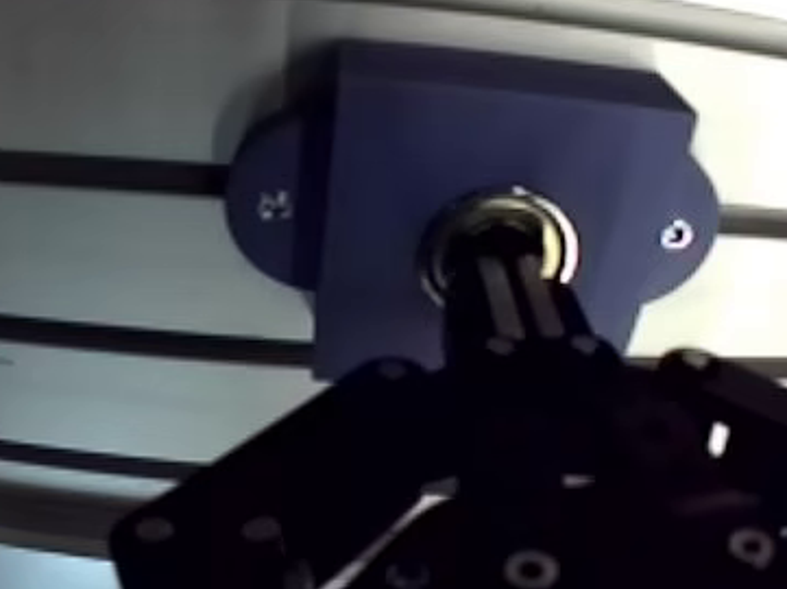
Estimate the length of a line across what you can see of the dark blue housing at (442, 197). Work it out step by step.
Actual size ≈ 11.3 cm
Edges: (227, 221), (702, 170)
Apparent size = sqrt((702 - 227)^2 + (221 - 170)^2) = 478 px
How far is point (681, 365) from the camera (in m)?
0.129
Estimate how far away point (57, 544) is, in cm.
24.5
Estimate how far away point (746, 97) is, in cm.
18.7
